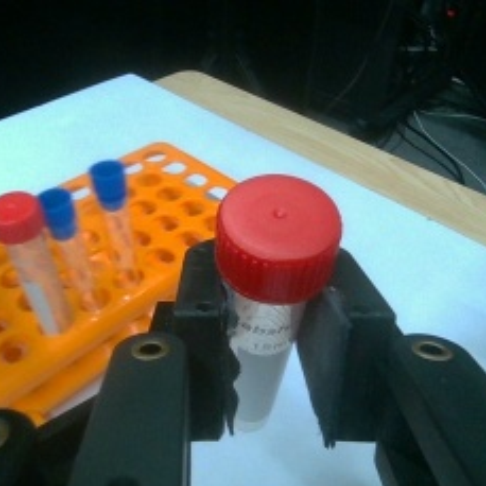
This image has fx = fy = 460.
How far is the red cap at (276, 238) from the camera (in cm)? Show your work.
True size ≈ 2.0 cm
Edge pixels: (217, 238), (338, 238)
Apparent size = 338 - 217 = 121 px
Distance = focal length * true size / apparent size = 460 * 2.0 / 121 = 7.6 cm
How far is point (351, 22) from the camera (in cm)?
136.9
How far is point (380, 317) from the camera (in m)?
0.071
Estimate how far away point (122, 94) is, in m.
0.531
